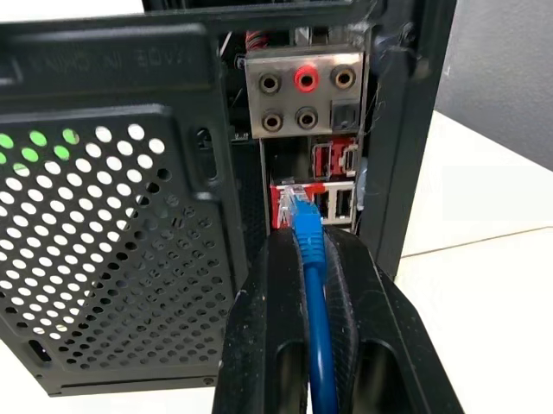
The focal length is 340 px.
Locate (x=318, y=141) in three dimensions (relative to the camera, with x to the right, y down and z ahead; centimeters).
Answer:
(1.7, -2.4, 12.4)

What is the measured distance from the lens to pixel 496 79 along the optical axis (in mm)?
547

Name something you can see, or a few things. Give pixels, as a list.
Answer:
- blue ethernet cable (308, 236)

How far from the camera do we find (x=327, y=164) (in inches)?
5.08

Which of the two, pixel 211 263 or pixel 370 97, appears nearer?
pixel 370 97

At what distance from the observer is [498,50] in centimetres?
53.4

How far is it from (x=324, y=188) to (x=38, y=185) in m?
0.105

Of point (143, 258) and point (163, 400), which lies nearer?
point (143, 258)

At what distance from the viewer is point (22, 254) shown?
139mm

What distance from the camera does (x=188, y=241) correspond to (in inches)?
5.50

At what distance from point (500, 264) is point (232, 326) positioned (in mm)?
294

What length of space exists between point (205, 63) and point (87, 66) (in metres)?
0.034

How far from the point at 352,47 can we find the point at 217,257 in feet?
0.312

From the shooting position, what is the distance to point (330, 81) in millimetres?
110

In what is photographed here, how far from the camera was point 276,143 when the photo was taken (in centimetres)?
12.6

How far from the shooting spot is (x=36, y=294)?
0.152 metres

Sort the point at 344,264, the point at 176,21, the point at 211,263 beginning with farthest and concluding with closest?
the point at 211,263 → the point at 176,21 → the point at 344,264

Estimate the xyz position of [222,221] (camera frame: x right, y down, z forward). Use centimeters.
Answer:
(-1.9, 0.6, 13.6)
